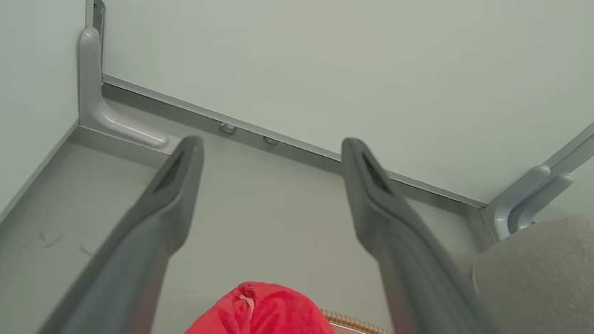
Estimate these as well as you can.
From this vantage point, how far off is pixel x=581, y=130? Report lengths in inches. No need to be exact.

29 inches.

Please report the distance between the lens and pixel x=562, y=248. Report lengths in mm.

535 millimeters.

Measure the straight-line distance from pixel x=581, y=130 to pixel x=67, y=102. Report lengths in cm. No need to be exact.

95 centimeters.

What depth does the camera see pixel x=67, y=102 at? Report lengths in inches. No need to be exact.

19 inches.

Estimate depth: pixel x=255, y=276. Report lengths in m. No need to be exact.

0.60 meters.

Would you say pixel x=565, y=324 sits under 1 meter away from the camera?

Yep.

